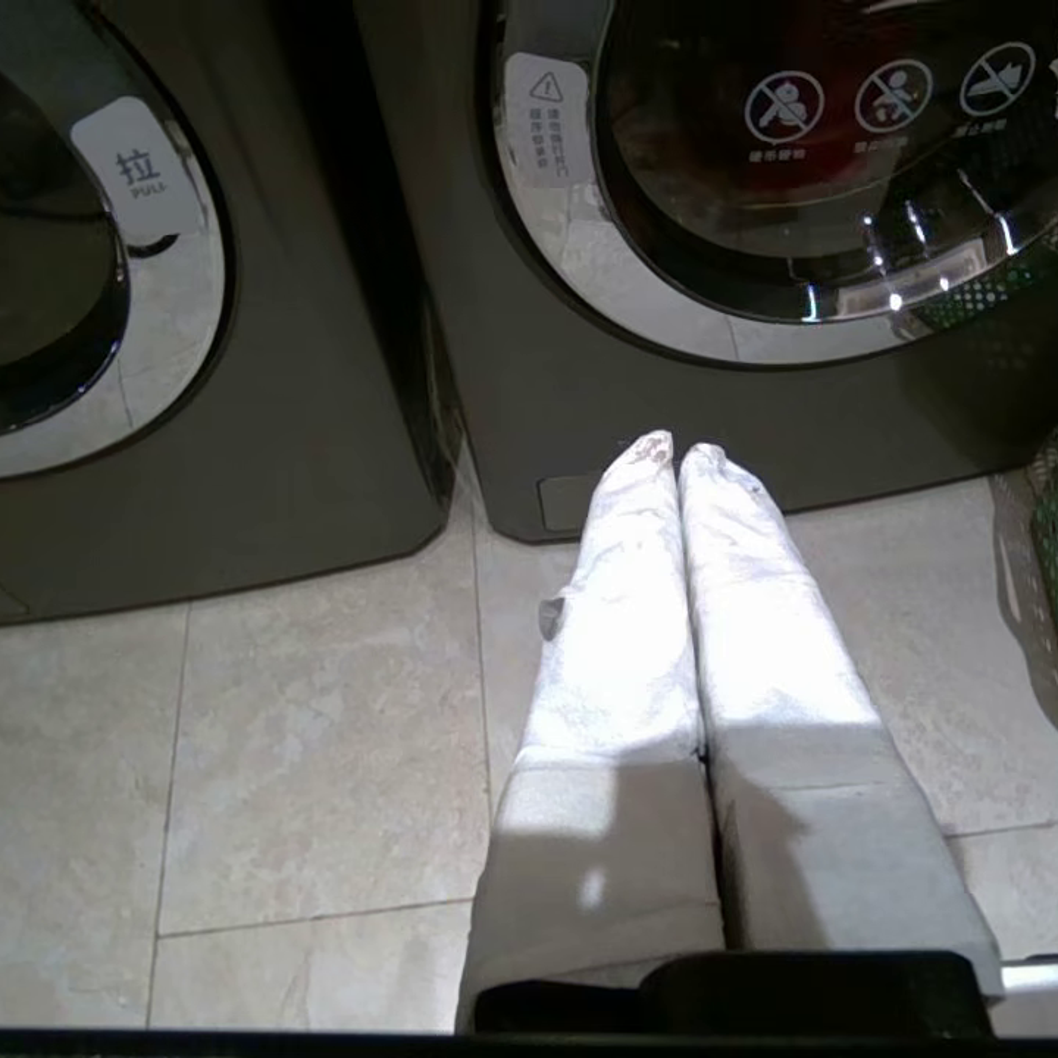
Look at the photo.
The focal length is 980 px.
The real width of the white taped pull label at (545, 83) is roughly five centimetres.
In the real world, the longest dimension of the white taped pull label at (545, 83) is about nine centimetres.
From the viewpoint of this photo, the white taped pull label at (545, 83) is sixty-one centimetres away.
